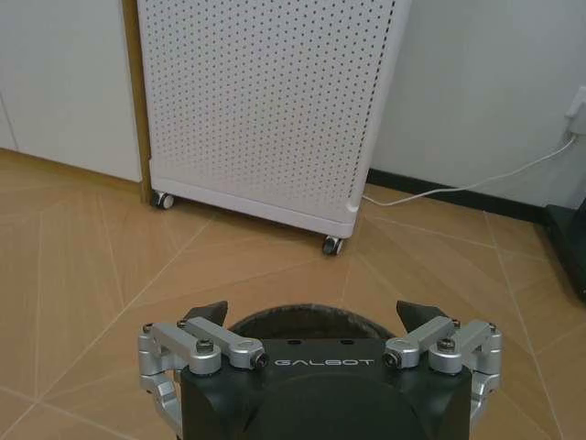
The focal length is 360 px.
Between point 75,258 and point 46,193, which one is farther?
point 46,193

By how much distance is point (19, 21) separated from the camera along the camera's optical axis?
0.83 m

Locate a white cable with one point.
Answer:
(452,190)

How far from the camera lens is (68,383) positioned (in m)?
0.56

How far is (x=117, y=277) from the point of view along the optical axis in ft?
2.54

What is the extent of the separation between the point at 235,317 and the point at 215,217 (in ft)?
1.23

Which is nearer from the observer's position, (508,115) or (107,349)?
(107,349)

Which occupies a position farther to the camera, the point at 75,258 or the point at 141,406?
the point at 75,258

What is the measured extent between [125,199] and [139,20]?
473mm

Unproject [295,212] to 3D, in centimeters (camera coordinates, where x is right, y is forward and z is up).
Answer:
(0.4, 90.1, 3.7)

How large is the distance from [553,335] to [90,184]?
1.26 meters

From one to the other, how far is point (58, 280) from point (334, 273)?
0.60 meters

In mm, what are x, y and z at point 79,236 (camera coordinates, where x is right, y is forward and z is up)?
(-519, 869, -24)

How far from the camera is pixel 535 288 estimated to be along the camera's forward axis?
0.93 meters

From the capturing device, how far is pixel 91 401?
1.787 feet

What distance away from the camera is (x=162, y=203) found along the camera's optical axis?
0.99 m

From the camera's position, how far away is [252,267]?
2.819ft

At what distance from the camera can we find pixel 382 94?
72.1 centimetres
